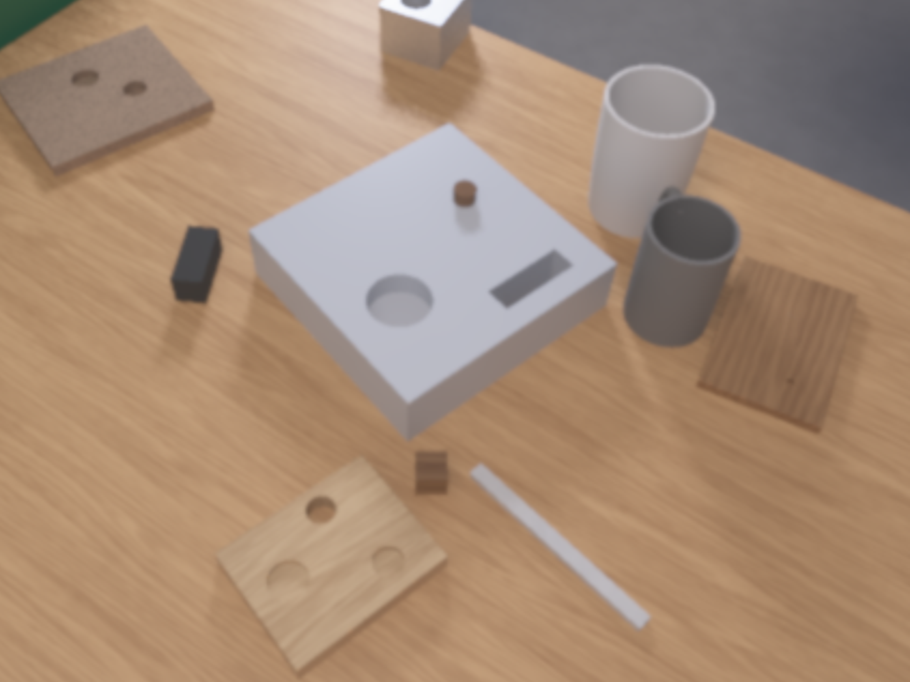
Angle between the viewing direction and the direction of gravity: 36°
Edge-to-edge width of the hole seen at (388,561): 2 cm
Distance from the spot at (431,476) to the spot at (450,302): 13 cm
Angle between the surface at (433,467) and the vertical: 88°
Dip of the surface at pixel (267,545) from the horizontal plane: 0°
